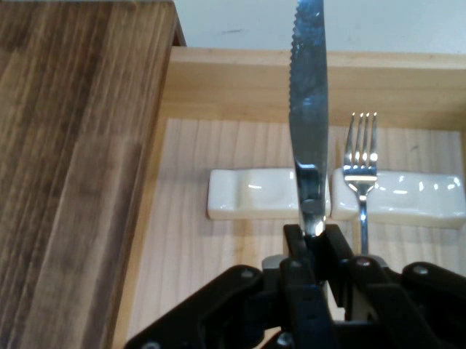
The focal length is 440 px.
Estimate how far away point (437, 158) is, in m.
0.395
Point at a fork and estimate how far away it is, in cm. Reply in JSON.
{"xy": [360, 167], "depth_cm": 37.4}
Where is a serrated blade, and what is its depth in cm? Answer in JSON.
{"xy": [308, 70], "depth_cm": 16.2}
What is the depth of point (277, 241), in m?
0.378
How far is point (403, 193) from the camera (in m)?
0.365
